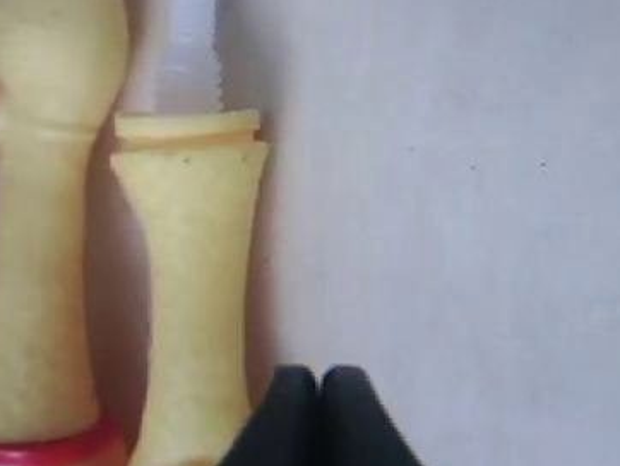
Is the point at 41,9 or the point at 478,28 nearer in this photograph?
the point at 478,28

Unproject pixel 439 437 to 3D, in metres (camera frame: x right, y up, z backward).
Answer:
(0.034, -0.053, -0.222)

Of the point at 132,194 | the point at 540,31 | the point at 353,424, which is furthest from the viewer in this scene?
the point at 132,194

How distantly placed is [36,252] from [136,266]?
0.035 m

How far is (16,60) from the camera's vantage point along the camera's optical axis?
9.21 inches

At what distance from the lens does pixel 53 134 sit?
9.38 inches

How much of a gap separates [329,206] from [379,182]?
0.016m

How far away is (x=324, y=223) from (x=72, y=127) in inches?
3.03

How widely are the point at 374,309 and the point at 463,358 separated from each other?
27 mm

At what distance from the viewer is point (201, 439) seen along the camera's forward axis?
21.9 centimetres

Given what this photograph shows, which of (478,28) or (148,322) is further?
(148,322)

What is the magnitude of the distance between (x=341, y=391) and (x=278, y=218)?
0.442 feet

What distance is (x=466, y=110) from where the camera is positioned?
0.686 feet

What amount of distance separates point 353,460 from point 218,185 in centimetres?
13.1

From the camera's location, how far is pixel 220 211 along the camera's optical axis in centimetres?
21.6

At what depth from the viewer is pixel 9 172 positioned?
0.791 feet

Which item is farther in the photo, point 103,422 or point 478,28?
point 103,422

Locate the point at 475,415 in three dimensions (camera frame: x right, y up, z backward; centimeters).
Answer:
(4.2, -4.6, -21.7)

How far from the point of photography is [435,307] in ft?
0.718

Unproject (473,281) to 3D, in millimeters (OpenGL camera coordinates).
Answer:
(41, -12, -213)

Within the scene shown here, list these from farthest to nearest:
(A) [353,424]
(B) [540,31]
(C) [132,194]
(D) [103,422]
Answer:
(D) [103,422]
(C) [132,194]
(B) [540,31]
(A) [353,424]

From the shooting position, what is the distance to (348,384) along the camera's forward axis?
0.109 m

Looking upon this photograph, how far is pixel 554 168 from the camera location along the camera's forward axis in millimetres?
201
